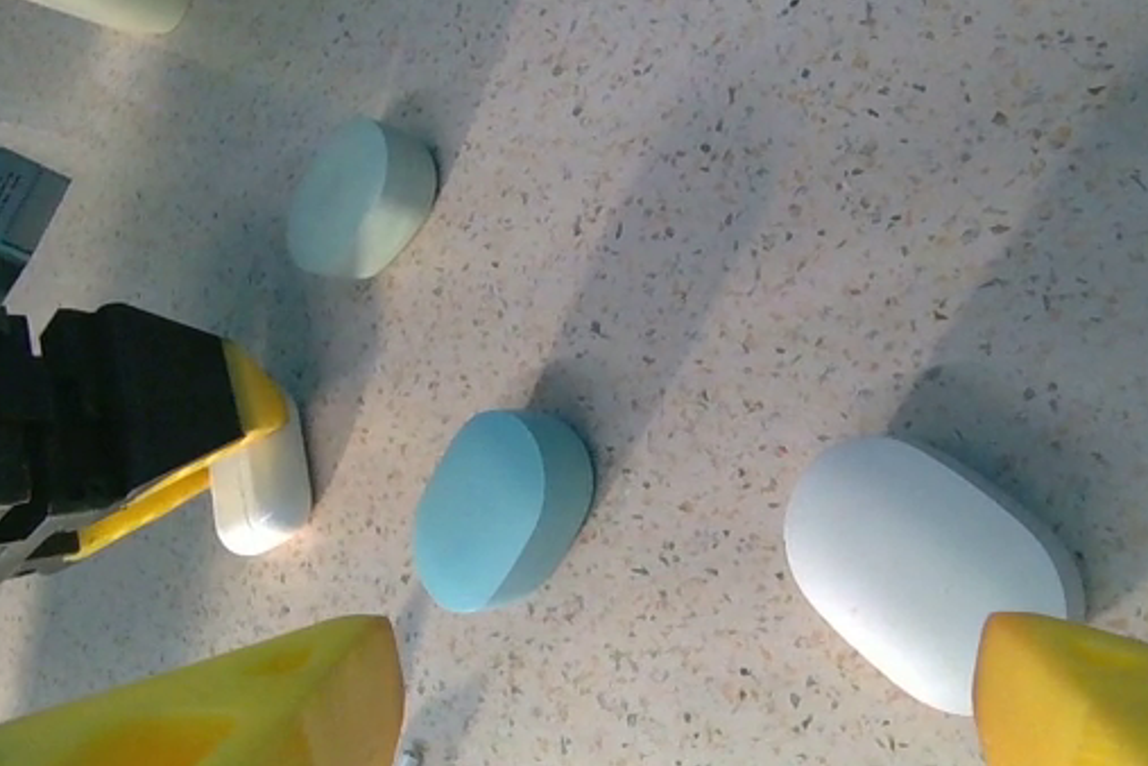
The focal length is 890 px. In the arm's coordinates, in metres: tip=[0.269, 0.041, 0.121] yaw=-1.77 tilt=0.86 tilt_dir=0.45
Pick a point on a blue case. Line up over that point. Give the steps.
Blue case: at (501, 504)
Spot straight below the gripper: (954, 590)
Offset right in the image ≈ -0.118 m
Offset up in the image ≈ 0.016 m
Image right, in the arm's axes = (cos(yaw), sin(yaw)) = (cos(-1.77), sin(-1.77)) = (-0.198, -0.980)
Image up, in the arm's axes = (-sin(yaw), cos(yaw)) = (0.980, -0.198)
Move = offset right × image right + offset up × image up = -0.118 × (-0.198, -0.980) + 0.016 × (0.980, -0.198) = (0.039, 0.112) m
Goal = tip + move = (0.269, 0.041) + (0.039, 0.112) = (0.308, 0.153) m
Length of the move = √(0.039² + 0.112²) = 0.119 m
Already lined up (within 0.02 m)? 0.119 ≥ 0.02, so no
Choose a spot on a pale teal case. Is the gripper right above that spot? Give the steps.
Pale teal case: at (358, 196)
Spot straight below the gripper: (954, 590)
Offset right in the image ≈ -0.185 m
Offset up in the image ≈ 0.114 m
Image right, in the arm's axes = (cos(yaw), sin(yaw)) = (cos(-1.77), sin(-1.77)) = (-0.198, -0.980)
Image up, in the arm's axes = (-sin(yaw), cos(yaw)) = (0.980, -0.198)
Move = offset right × image right + offset up × image up = -0.185 × (-0.198, -0.980) + 0.114 × (0.980, -0.198) = (0.148, 0.159) m
Goal = tip + move = (0.269, 0.041) + (0.148, 0.159) = (0.417, 0.200) m
Length of the move = √(0.148² + 0.159²) = 0.217 m
Lined up (within 0.02 m)? 0.217 ≥ 0.02, so no
